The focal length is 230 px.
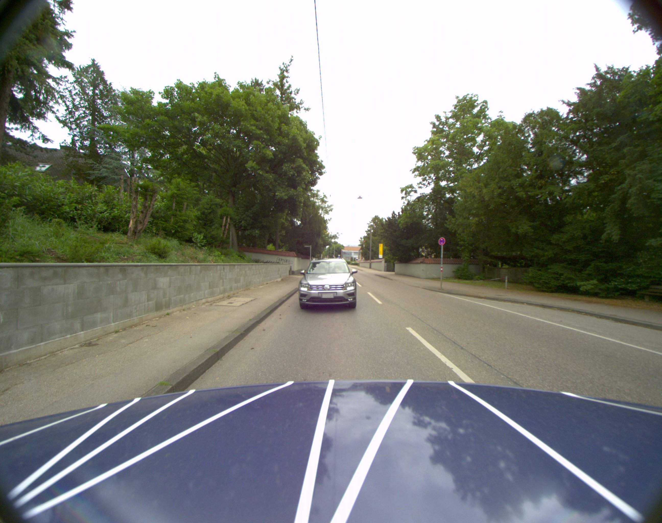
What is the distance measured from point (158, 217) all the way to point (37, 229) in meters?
4.15

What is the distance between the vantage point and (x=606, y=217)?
29.5 feet

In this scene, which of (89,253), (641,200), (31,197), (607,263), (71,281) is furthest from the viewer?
(607,263)

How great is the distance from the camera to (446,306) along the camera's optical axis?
8709mm

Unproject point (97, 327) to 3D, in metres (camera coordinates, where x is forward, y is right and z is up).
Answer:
(3.87, -3.91, -1.06)

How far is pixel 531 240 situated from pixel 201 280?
652 inches

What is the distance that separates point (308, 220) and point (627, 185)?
2253 cm

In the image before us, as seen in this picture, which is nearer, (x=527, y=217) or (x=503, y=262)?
(x=527, y=217)

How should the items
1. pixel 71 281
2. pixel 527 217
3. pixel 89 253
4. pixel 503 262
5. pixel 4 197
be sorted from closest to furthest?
pixel 71 281 < pixel 89 253 < pixel 4 197 < pixel 527 217 < pixel 503 262

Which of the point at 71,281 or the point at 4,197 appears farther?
the point at 4,197

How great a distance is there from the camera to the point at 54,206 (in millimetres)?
6211

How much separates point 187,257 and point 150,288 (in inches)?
182

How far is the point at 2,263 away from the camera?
3633 mm

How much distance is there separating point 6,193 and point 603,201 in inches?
828

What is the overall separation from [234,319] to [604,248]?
15660 mm

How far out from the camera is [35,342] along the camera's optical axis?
10.0 feet

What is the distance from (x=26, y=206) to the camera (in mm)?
5807

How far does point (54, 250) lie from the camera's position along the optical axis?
5155 millimetres

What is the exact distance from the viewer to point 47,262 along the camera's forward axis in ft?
14.8

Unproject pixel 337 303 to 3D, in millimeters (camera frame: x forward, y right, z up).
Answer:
(6737, 153, -1130)

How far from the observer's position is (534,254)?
12833 mm

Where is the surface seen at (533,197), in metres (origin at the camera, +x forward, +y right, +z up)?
(13.05, 11.32, 3.74)

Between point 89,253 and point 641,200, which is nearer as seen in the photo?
point 89,253
